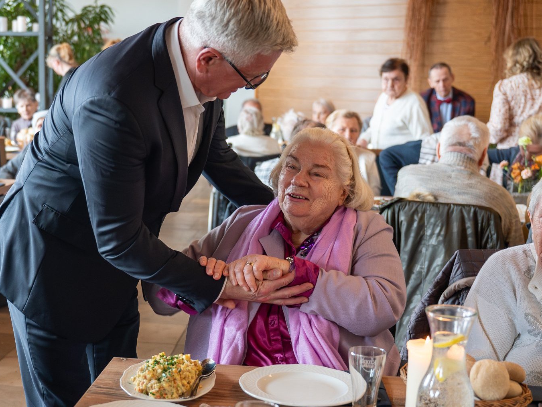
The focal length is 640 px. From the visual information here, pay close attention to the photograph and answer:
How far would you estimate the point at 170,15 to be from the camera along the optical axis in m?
11.2

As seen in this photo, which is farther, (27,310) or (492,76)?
(492,76)

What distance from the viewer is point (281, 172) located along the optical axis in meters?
2.09

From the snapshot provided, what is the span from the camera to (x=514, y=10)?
770 centimetres

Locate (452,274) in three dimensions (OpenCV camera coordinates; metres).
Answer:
(0.58, 0.22, 2.02)

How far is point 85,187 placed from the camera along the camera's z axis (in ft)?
4.90

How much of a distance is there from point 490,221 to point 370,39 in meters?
6.16

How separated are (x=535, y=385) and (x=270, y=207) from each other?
36.7 inches

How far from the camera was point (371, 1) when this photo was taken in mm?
8375

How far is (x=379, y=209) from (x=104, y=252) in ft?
5.79

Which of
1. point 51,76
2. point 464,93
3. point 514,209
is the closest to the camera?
point 514,209

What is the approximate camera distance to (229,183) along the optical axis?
2.16m

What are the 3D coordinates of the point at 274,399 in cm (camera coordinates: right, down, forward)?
(1, 41, 134)

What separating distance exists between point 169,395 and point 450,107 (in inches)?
238

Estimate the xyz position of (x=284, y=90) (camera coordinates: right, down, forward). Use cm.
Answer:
(19, -160, 906)

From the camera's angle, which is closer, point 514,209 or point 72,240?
point 72,240

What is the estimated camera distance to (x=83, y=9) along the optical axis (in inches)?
392

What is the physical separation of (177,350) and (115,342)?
70.4 inches

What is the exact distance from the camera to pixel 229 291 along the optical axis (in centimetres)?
173

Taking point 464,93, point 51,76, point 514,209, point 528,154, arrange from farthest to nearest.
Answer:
1. point 51,76
2. point 464,93
3. point 528,154
4. point 514,209

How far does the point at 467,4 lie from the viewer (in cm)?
795

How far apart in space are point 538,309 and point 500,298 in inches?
4.3

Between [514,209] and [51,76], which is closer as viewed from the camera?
[514,209]
